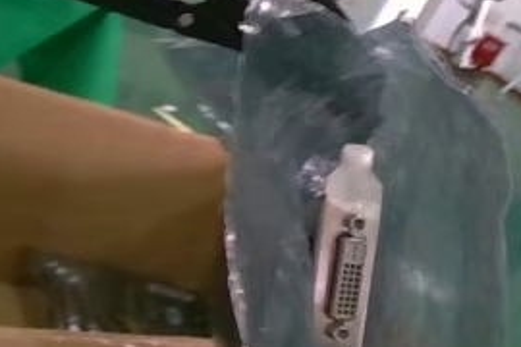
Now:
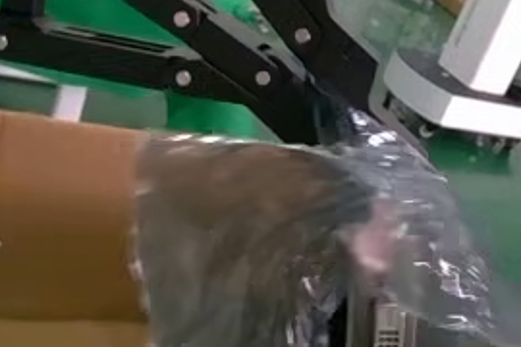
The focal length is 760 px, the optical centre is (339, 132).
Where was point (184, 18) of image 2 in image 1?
out of view
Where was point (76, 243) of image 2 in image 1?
out of view
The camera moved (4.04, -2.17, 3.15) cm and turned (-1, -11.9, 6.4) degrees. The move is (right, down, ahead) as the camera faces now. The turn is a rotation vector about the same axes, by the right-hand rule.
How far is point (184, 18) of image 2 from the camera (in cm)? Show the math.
Match in image 1: out of view, so can't triangulate
Estimated depth: about 20.5 cm
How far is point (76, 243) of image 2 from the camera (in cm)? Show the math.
Match in image 1: out of view, so can't triangulate
Estimated depth: about 52.9 cm
